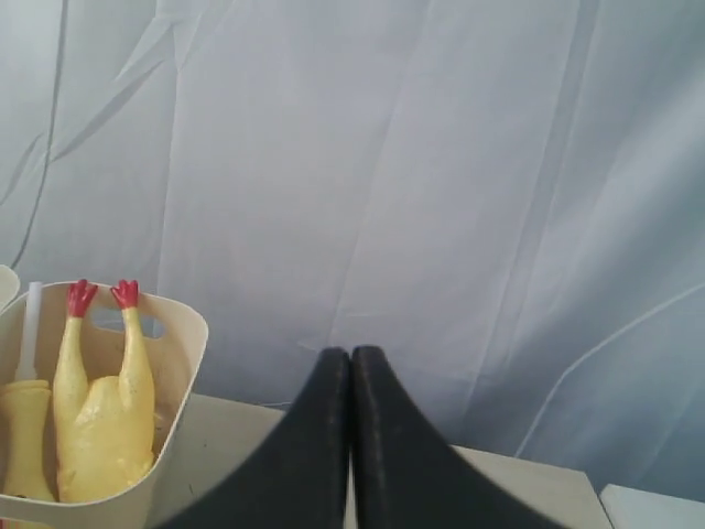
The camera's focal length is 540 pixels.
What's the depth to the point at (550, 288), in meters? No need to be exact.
0.72 m or so.
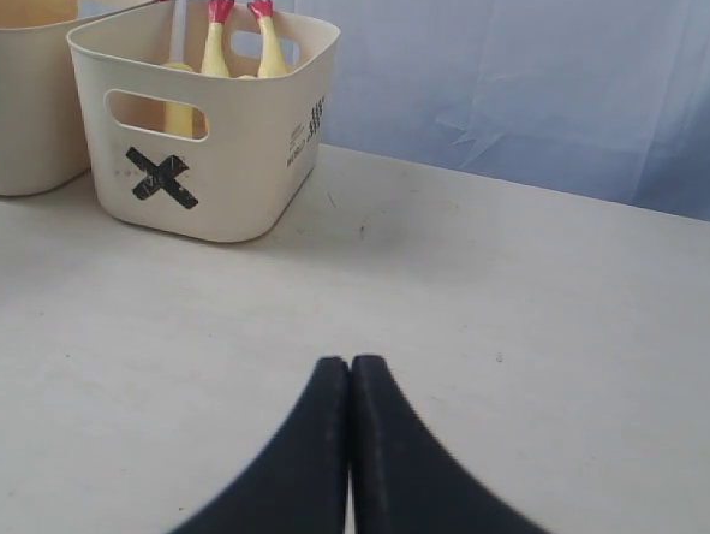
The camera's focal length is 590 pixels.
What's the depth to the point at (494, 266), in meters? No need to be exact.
0.52 m or so.
